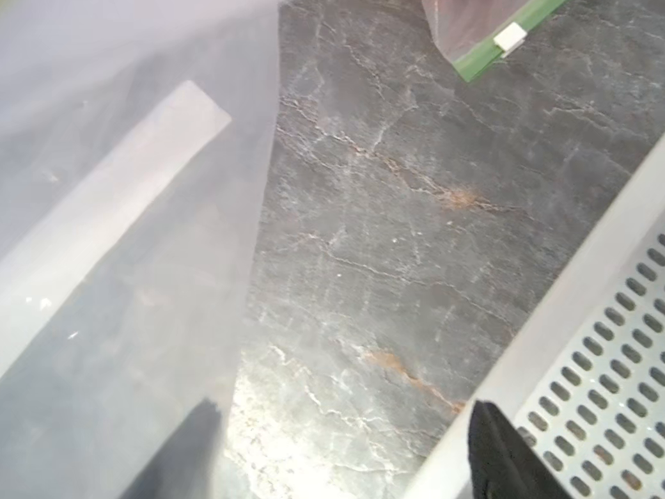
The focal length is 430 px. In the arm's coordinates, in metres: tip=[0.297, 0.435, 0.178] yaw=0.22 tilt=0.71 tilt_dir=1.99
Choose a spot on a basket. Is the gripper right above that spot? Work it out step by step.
Basket: at (635, 226)
Where the gripper would land: (388, 346)
Error right in the picture ≈ 0.092 m
Error up in the picture ≈ 0.050 m
Picture right, in the arm's axes = (cos(yaw), sin(yaw)) = (cos(0.22), sin(0.22)) = (0.976, 0.218)
Picture up, in the arm's axes = (-sin(yaw), cos(yaw)) = (-0.218, 0.976)
Move = error right · picture right + error up · picture up = 0.092 · (0.976, 0.218) + 0.050 · (-0.218, 0.976) = (0.079, 0.069) m
Target = tip + move = (0.297, 0.435) + (0.079, 0.069) = (0.376, 0.504) m
Length of the move = √(0.079² + 0.069²) = 0.105 m
Lined up (within 0.02 m)? 0.105 ≥ 0.02, so no
